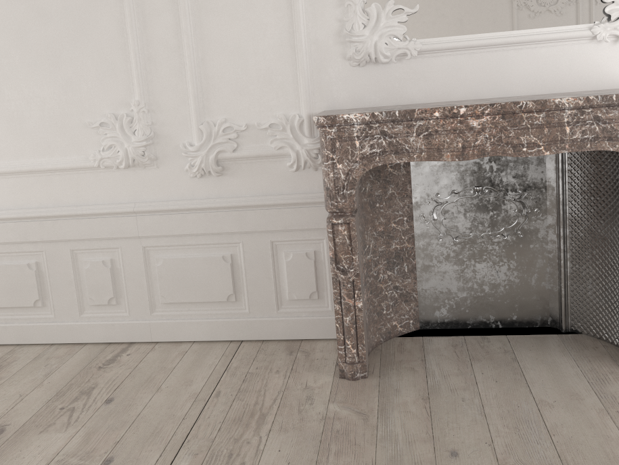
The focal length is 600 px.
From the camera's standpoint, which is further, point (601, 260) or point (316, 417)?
point (601, 260)

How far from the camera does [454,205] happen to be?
125 inches

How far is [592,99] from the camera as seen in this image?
2405 mm

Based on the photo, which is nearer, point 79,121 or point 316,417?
point 316,417

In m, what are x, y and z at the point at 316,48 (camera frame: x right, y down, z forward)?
(0.04, -0.93, 2.96)

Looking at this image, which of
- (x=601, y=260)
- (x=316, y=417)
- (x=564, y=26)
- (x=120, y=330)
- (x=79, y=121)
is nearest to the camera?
(x=316, y=417)

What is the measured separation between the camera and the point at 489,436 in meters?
2.37

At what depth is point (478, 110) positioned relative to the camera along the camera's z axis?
248 centimetres

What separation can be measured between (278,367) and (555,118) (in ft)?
5.74

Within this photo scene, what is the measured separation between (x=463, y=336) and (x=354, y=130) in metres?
1.34

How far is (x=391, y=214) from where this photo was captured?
3.15 m

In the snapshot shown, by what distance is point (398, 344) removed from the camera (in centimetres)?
321

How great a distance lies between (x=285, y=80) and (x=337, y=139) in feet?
2.01

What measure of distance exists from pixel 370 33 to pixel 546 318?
177 centimetres

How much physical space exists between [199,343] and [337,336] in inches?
37.2

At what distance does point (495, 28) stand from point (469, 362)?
5.31 feet

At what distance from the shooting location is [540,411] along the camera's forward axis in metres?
2.51

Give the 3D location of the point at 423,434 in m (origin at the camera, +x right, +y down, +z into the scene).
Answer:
(0.44, 0.78, 2.41)

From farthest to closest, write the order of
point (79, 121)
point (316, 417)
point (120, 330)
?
1. point (120, 330)
2. point (79, 121)
3. point (316, 417)

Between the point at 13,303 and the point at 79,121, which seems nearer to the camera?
the point at 79,121

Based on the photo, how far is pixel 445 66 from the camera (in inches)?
114

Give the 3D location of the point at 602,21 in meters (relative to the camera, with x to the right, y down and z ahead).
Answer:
(1.39, -1.00, 2.75)

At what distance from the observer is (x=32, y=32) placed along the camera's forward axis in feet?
10.3
